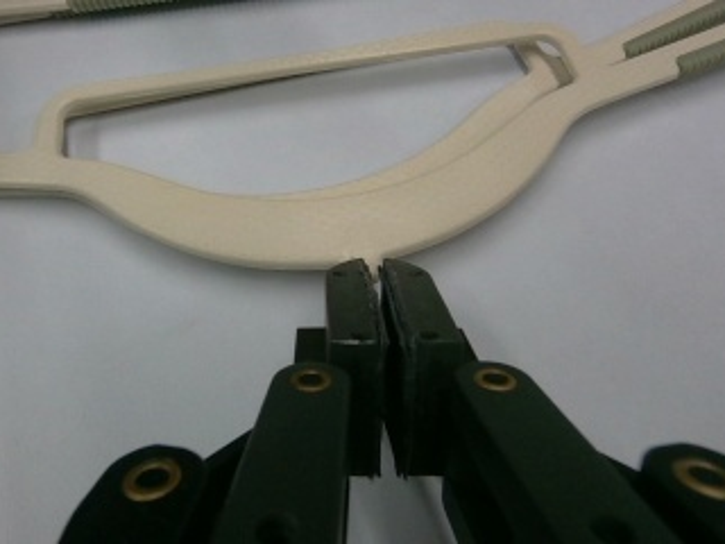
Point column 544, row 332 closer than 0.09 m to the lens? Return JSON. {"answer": false}
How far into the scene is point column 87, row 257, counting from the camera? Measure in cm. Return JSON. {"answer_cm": 11.8}
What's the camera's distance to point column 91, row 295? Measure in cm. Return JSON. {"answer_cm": 11.3}
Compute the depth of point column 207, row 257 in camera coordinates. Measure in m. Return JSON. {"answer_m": 0.097}
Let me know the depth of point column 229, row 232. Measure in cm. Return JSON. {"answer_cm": 9.8}
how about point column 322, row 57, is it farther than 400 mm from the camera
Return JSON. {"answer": false}
